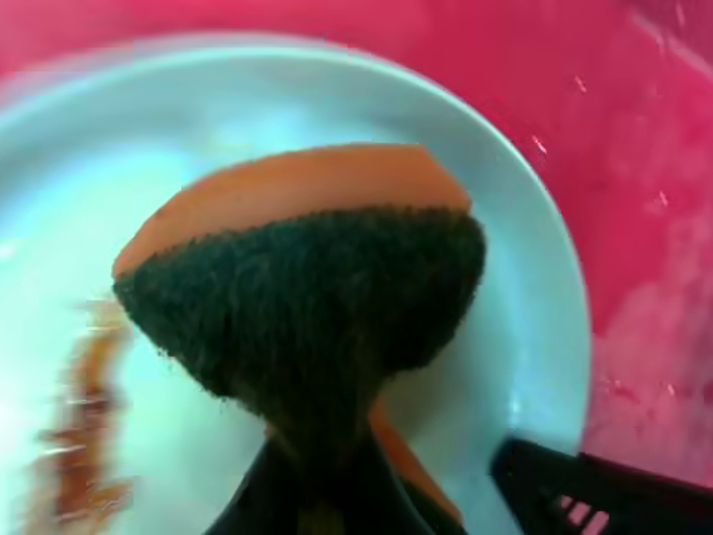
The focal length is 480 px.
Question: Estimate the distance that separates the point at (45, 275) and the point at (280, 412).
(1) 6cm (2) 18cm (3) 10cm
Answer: (1)

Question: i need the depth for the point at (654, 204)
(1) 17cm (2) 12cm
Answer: (1)

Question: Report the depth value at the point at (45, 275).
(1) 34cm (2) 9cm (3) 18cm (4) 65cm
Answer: (2)

